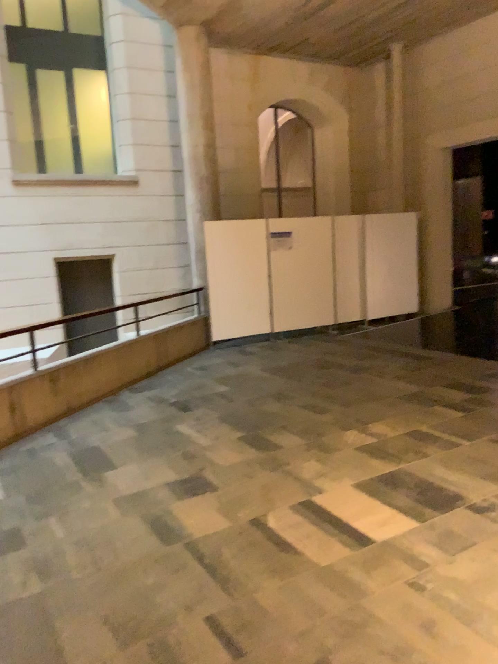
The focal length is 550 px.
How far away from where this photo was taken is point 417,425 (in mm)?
4438

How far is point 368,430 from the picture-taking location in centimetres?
441

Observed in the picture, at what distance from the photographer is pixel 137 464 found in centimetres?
403

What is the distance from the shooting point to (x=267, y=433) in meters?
4.53

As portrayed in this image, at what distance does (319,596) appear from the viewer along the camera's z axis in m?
2.43

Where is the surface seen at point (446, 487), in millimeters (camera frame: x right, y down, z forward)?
(1209, 972, 3385)

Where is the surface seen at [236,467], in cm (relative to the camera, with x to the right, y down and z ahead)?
(-10, 97, 389)

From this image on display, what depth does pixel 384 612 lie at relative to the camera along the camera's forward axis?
2305mm

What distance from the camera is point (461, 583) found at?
246 centimetres

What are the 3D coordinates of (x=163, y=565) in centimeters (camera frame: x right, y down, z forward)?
(-43, 117, 273)

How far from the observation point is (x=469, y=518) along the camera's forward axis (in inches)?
119

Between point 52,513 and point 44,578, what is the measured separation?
70 cm

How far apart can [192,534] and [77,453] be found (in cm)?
166

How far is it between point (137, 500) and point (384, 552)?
1.55m

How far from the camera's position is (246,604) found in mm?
2404

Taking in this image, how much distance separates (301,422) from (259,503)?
146cm
